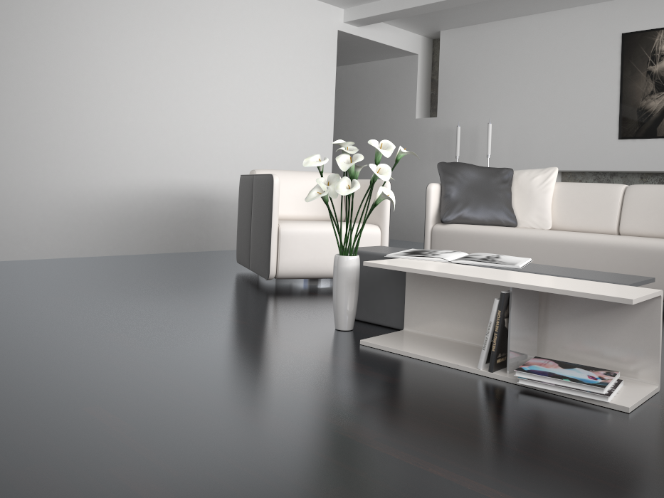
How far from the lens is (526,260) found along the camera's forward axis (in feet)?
8.51

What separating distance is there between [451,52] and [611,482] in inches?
250

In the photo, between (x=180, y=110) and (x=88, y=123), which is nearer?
(x=88, y=123)

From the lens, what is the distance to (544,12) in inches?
245

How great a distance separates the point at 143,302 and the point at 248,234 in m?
1.09

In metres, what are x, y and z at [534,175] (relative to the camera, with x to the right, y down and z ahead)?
(1.45, -0.53, 4.46)

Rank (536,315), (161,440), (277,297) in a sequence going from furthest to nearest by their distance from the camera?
(277,297), (536,315), (161,440)

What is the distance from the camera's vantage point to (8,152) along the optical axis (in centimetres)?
426

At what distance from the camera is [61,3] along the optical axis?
437 centimetres

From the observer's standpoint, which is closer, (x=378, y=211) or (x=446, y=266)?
(x=446, y=266)

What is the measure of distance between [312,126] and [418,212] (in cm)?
191

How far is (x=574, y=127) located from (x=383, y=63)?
8.74ft

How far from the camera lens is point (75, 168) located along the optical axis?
15.1ft

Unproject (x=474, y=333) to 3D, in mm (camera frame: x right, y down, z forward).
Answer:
(539, 316, 2423)

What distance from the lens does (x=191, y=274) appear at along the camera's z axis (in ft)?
13.4

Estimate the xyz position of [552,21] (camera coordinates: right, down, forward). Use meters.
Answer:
(2.25, -2.31, 6.17)

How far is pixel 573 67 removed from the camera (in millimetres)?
6049

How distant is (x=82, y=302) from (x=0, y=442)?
166 cm

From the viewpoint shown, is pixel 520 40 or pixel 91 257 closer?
pixel 91 257

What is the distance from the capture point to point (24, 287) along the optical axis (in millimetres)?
3364

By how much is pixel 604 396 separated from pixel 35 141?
4.01 meters

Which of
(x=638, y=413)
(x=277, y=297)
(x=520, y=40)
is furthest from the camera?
(x=520, y=40)

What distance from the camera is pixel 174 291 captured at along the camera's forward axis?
3428 millimetres
